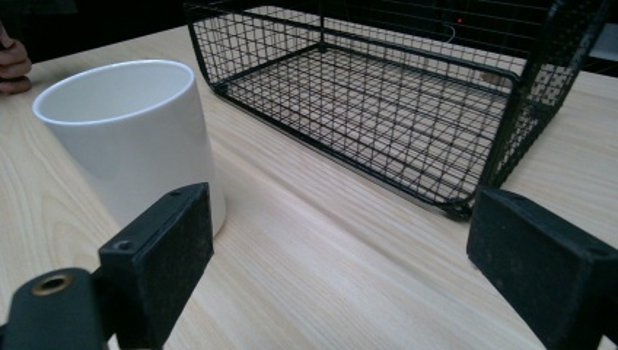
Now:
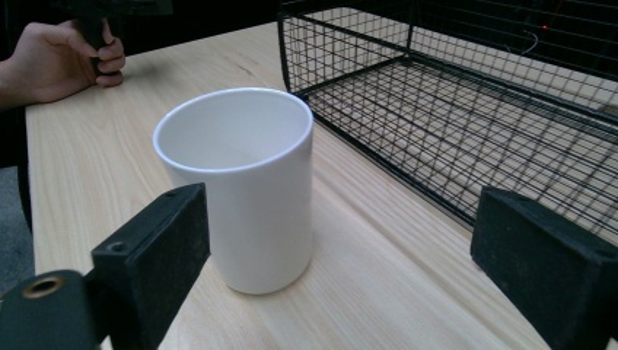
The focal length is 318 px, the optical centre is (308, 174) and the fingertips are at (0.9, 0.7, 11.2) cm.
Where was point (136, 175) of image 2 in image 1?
[47, 173]
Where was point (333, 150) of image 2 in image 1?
[250, 129]
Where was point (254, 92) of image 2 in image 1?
[142, 65]
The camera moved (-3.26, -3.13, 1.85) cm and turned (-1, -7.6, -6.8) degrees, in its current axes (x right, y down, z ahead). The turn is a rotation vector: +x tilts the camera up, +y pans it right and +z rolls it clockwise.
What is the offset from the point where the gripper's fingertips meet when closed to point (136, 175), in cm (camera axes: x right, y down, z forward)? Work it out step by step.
In image 1: (47, 173)
Lens distortion: small
Corrected for the turn = (47, 173) rotated by (1, 7.6, 6.8) degrees = (113, 142)
Disparity in y = 142 - 175 = -33 px
Pixels from centre = 142 - 174 = -32 px
Depth = (focal length * move down - pixels from centre * move ahead) / disparity = (318 * (-3.13) - (-32) * 1.85) / (-33) = (-995.34 - (-59.2)) / (-33) = -936.14 / (-33) = 28.4 cm
Right of the camera = (x - centre x) * depth / focal length = (136 - 308) * 28.4 / 318 = -15.4 cm
Down from the camera = (y - centre y) * depth / focal length = (175 - 174) * 28.4 / 318 = 0.1 cm
Offset = (right, down, depth) - fingertips = (-15.4, 0.1, 28.4) - (0.9, 0.7, 11.2) = (-16.3, -0.6, 17.2) cm
Is that point where the fingertips would close? no
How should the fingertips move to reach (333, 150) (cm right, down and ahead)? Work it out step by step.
In image 1: (250, 129)
Lens distortion: small
Corrected for the turn = (250, 129) rotated by (1, 7.6, 6.8) degrees = (299, 120)
Disparity in x = 299 - 333 = -34 px
Pixels from centre = 299 - 308 = -9 px
Depth = (focal length * move right - pixels from centre * move ahead) / disparity = (318 * (-3.26) - (-9) * 1.85) / (-34) = (-1036.68 - (-16.65)) / (-34) = -1020.03 / (-34) = 30.0 cm
Right of the camera = (x - centre x) * depth / focal length = (333 - 308) * 30.0 / 318 = 2.4 cm
Down from the camera = (y - centre y) * depth / focal length = (150 - 174) * 30.0 / 318 = -2.3 cm
Offset = (right, down, depth) - fingertips = (2.4, -2.3, 30.0) - (0.9, 0.7, 11.2) = (1.5, -3.0, 18.8) cm
Is that point where the fingertips would close? no
